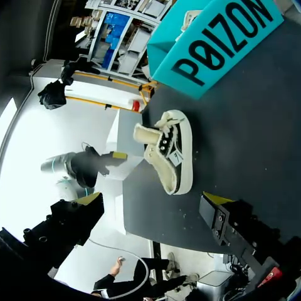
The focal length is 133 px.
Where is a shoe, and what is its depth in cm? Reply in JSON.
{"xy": [167, 157], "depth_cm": 33.2}
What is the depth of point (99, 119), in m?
1.940
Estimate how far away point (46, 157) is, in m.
1.365
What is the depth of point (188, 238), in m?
0.295
